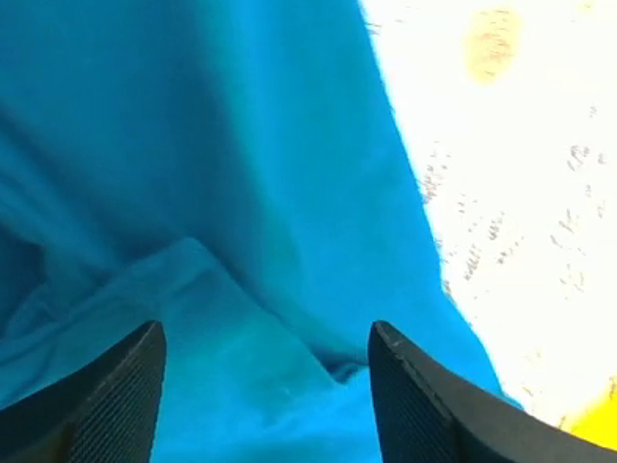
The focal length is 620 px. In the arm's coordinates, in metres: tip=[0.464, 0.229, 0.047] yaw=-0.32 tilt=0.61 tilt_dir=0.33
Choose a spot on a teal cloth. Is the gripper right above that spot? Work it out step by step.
Teal cloth: pixel (79, 105)
Where the gripper would land: (234, 298)
Gap right in the image ≈ -0.032 m
Gap up in the image ≈ 0.055 m
Image right, in the arm's axes = (cos(yaw), sin(yaw)) = (cos(-0.32), sin(-0.32)) = (0.949, -0.315)
Image up, in the arm's axes = (-sin(yaw), cos(yaw)) = (0.315, 0.949)
Move = gap right × image right + gap up × image up = -0.032 × (0.949, -0.315) + 0.055 × (0.315, 0.949) = (-0.013, 0.062) m
Goal = tip + move = (0.464, 0.229) + (-0.013, 0.062) = (0.451, 0.291) m
Distance to move = √((-0.013)² + 0.062²) = 0.063 m
Lined up (within 0.02 m)? 0.063 ≥ 0.02, so no
